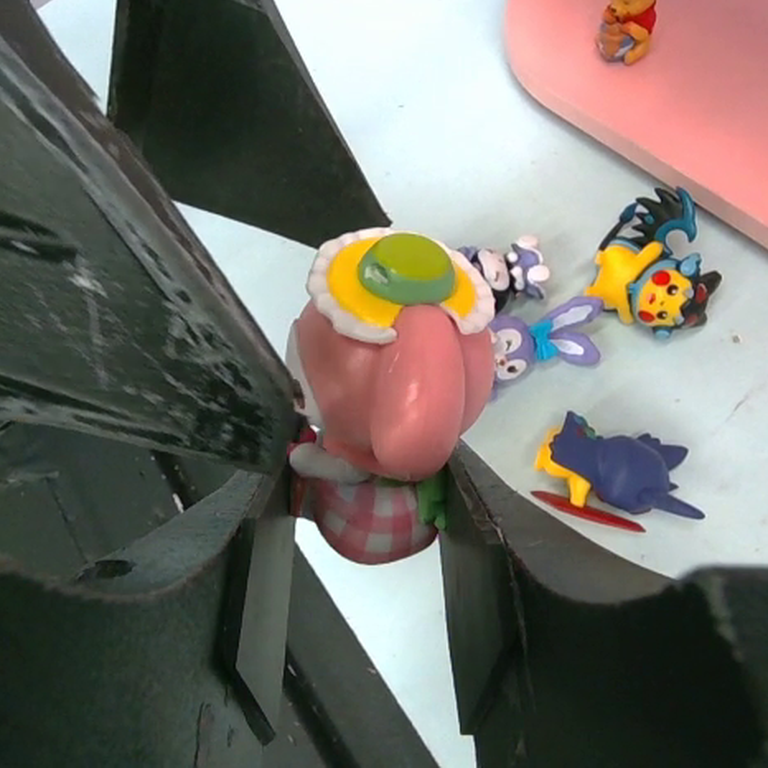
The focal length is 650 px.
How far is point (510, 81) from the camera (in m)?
0.42
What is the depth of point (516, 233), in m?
0.38
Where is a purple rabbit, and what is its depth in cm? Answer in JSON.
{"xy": [538, 341], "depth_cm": 33.0}
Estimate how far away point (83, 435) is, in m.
0.38
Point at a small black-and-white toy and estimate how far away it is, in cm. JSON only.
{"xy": [506, 271], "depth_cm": 34.3}
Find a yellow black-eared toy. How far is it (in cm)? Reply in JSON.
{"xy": [653, 274], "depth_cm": 31.5}
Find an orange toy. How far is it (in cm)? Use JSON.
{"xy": [627, 18], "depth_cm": 35.5}
